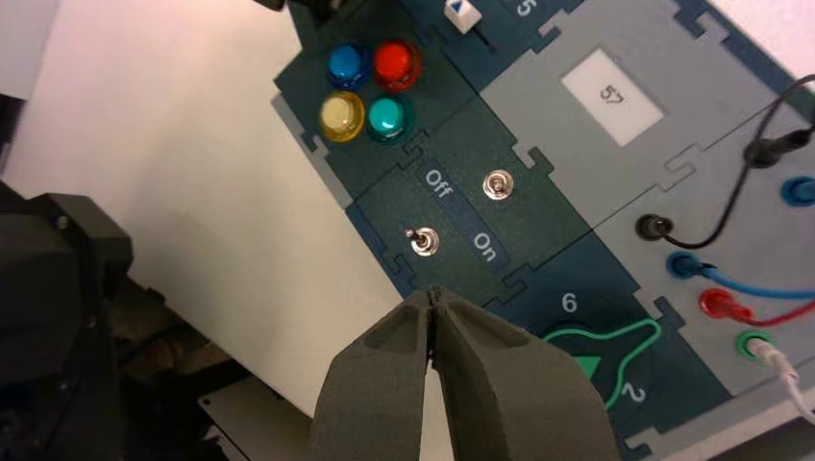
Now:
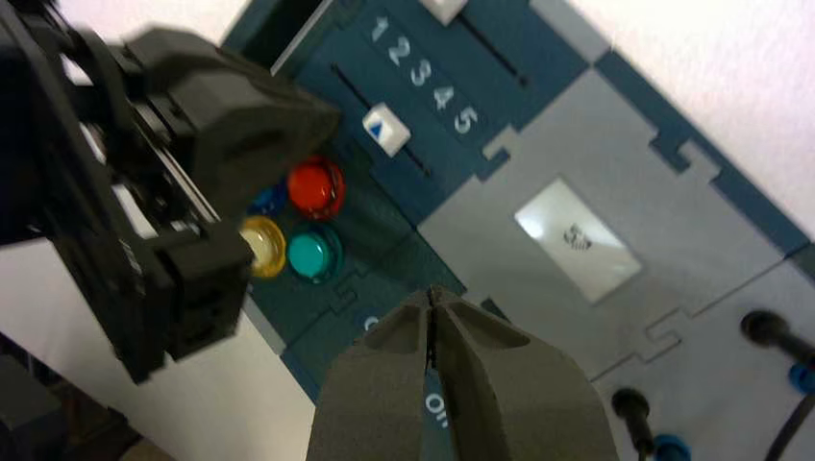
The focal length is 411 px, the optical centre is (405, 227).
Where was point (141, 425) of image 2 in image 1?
[177, 305]
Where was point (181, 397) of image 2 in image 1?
[222, 275]
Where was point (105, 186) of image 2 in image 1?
moved
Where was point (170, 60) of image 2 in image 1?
moved
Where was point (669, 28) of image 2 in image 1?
out of view
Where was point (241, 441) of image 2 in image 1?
[274, 314]
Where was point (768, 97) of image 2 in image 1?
out of view
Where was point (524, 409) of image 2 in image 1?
on the gripper
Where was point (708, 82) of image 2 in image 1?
out of view
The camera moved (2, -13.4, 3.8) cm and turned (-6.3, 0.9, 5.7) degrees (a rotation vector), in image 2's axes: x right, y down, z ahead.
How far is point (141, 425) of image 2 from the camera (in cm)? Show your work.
Same point in image 1: (177, 305)
Lens distortion: small
Corrected for the turn = (177, 305) rotated by (6.3, -0.9, -5.7) degrees = (179, 282)
Disparity in y = 282 − 425 = -143 px
Pixels from centre = 282 − 227 = 55 px
Depth = (focal length × move down − pixels from centre × move ahead) / disparity = (411 × (-13.4) − 55 × 3.8) / (-143) = (-5507.4 − 209) / (-143) = -5716.4 / (-143) = 40.0 cm
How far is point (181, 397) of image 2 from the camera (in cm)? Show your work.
Same point in image 1: (222, 275)
Lens distortion: small
Corrected for the turn = (222, 275) rotated by (6.3, -0.9, -5.7) degrees = (219, 248)
Disparity in y = 248 − 397 = -149 px
Pixels from centre = 248 − 227 = 21 px
Depth = (focal length × move down − pixels from centre × move ahead) / disparity = (411 × (-13.4) − 21 × 3.8) / (-149) = (-5507.4 − 79.8) / (-149) = -5587.2 / (-149) = 37.5 cm
